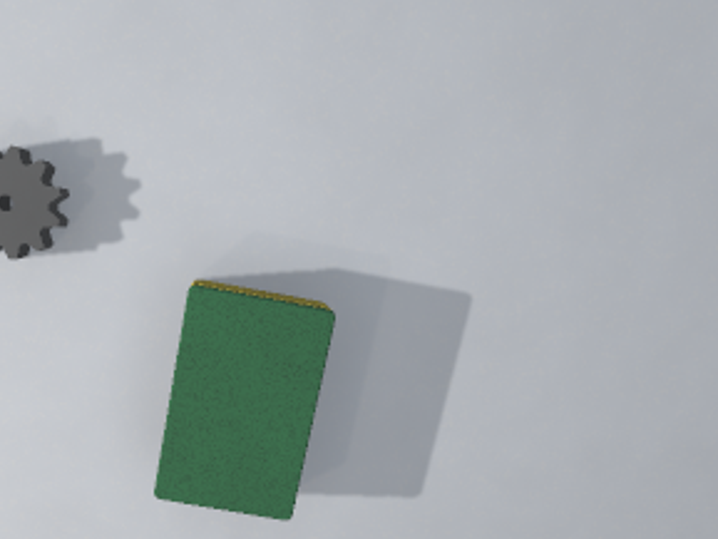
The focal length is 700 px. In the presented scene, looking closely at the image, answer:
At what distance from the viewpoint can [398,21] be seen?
0.363m

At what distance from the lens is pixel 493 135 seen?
0.376 meters

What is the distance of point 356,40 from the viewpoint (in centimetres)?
36.0

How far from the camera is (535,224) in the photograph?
1.258ft

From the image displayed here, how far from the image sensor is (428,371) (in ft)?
1.246

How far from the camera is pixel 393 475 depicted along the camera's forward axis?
0.381 m

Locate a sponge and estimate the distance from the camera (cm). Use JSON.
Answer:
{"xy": [242, 398], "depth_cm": 32.7}

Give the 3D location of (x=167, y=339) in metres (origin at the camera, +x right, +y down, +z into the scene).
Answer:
(-0.102, 0.037, 0.353)

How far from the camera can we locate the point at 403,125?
367mm

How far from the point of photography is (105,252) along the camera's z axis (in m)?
0.344
